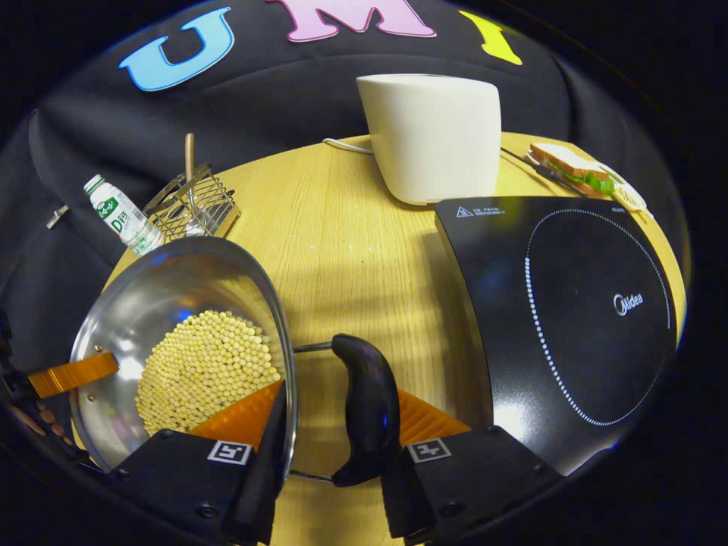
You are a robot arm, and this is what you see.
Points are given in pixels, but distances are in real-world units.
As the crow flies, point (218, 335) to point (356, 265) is 14 cm.
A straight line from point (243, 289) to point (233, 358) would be 6 cm long.
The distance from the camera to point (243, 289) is 16 cm.
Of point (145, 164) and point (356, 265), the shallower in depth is point (356, 265).
